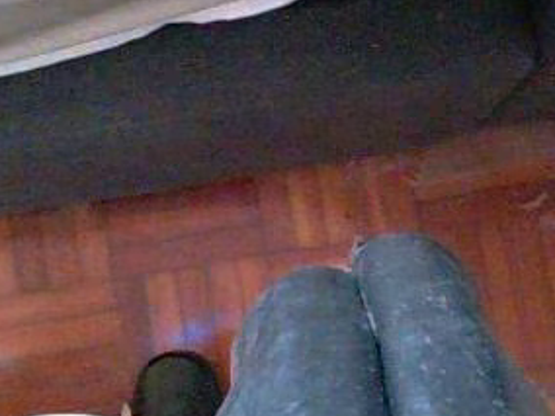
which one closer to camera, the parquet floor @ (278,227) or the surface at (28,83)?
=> The surface at (28,83).
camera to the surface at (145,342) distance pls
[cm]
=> 68.9 centimeters.
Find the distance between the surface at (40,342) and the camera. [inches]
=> 27.2 inches.
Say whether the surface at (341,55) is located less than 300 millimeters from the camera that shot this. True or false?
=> False.
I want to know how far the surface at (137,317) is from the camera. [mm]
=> 691 millimeters.
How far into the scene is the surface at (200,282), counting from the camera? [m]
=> 0.692 meters.
